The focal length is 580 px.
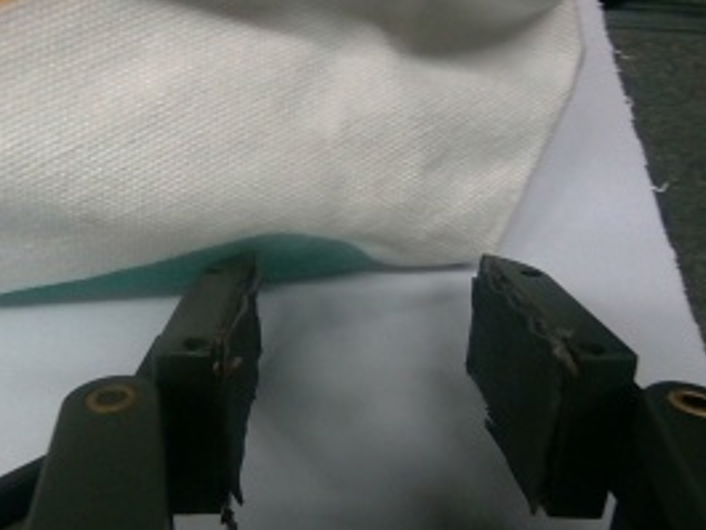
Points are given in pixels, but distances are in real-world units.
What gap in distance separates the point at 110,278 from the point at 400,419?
64mm

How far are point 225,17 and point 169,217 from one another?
33mm

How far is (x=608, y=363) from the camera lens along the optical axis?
2.74 inches

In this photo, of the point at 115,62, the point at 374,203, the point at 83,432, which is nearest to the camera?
the point at 83,432

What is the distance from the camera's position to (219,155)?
9.5 centimetres

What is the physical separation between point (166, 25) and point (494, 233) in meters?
0.075

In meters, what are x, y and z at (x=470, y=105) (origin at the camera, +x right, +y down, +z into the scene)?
(0.022, -0.030, 0.113)

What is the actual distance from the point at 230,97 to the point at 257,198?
0.057ft

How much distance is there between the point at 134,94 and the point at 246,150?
0.77 inches

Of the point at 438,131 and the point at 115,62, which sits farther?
the point at 438,131

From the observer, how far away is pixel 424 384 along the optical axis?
4.52 inches

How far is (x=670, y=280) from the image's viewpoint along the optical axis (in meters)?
0.126

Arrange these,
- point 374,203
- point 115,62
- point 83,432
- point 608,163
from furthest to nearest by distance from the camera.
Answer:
point 608,163
point 374,203
point 115,62
point 83,432

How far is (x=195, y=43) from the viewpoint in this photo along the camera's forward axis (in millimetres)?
90

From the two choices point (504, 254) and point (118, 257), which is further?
point (504, 254)

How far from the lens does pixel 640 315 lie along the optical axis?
0.121 meters

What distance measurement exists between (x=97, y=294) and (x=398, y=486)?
0.071 metres

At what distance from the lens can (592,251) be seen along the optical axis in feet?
0.424

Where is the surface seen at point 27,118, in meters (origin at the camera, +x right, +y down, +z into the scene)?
(-0.049, -0.022, 0.084)

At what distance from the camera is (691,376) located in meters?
0.114

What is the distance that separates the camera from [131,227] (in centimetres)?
9.5

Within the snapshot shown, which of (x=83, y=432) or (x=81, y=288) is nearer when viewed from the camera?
(x=83, y=432)

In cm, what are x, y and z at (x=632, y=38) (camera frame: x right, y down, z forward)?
(54.5, -44.4, 118.3)
